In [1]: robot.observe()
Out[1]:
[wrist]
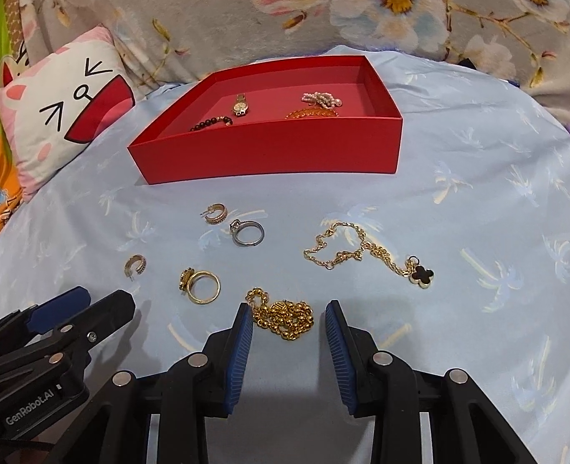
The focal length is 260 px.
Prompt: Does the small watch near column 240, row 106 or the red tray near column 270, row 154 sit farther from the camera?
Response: the small watch

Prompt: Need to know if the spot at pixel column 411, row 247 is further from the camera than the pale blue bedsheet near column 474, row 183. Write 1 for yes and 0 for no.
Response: 0

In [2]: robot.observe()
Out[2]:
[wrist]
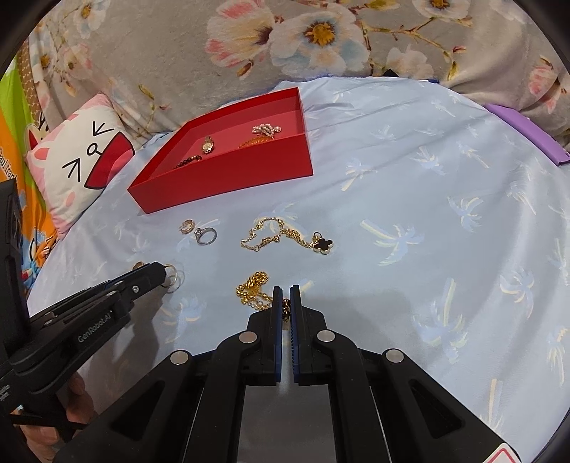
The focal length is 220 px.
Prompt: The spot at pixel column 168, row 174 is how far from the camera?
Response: roughly 22.2 centimeters

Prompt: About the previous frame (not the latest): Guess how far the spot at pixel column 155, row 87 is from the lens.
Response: roughly 53.9 centimeters

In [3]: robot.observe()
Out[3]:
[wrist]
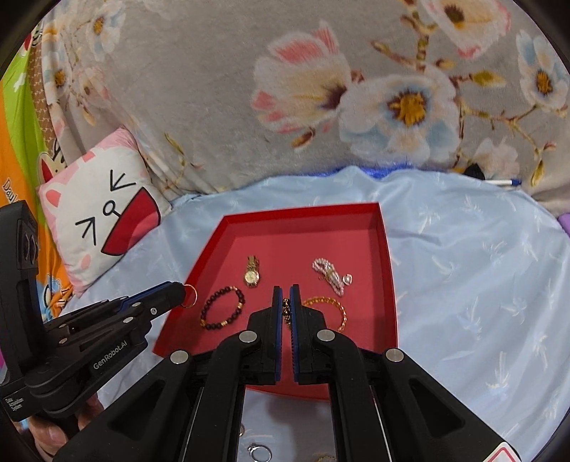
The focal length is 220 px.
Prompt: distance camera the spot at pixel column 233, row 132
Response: roughly 38.7 centimeters

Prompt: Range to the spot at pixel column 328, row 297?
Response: roughly 25.1 centimeters

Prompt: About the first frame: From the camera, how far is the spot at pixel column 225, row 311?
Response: roughly 13.5 centimeters

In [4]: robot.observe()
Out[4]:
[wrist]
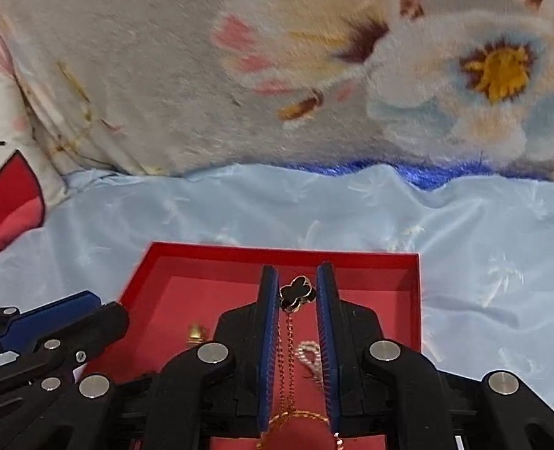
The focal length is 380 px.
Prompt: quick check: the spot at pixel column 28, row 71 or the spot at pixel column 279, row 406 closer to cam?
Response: the spot at pixel column 279, row 406

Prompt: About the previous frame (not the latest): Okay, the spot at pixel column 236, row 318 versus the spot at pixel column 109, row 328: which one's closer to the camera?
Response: the spot at pixel column 109, row 328

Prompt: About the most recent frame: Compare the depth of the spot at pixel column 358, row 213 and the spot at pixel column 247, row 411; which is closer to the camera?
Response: the spot at pixel column 247, row 411

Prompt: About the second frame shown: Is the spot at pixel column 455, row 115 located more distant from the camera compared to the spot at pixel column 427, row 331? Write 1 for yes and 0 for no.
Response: 1

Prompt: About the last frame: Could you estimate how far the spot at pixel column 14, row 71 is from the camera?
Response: roughly 48.2 centimeters

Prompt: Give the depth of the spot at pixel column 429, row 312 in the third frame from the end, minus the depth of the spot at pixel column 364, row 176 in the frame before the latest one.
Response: -23.5 centimeters

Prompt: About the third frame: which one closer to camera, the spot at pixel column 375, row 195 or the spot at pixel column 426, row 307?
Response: the spot at pixel column 426, row 307

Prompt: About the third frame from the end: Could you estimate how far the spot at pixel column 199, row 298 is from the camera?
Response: roughly 15.8 centimeters

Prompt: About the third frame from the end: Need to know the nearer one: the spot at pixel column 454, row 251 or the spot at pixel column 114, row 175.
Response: the spot at pixel column 454, row 251

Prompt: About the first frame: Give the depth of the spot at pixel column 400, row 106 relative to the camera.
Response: roughly 27.7 centimeters

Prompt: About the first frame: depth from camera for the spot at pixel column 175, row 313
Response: roughly 13.8 centimeters

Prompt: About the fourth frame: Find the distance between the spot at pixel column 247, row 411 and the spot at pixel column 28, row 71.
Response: roughly 58.7 centimeters

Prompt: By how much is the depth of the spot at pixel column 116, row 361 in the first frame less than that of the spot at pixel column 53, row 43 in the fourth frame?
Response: 25.8 centimeters

